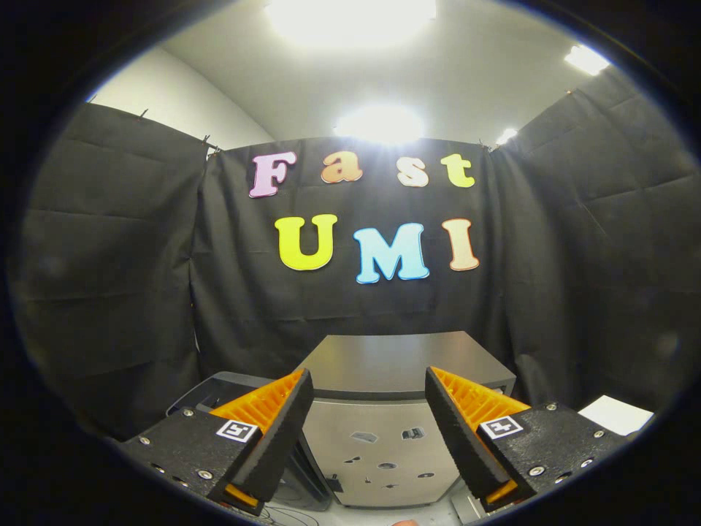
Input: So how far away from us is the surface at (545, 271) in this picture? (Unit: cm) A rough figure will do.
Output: 77 cm.
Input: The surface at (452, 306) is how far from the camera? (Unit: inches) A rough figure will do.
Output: 38 in.
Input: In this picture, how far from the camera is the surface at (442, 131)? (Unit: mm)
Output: 2183 mm.
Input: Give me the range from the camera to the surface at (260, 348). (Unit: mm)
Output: 912 mm.
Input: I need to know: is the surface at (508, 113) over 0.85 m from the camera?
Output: Yes.
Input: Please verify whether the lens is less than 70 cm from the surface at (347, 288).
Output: No.
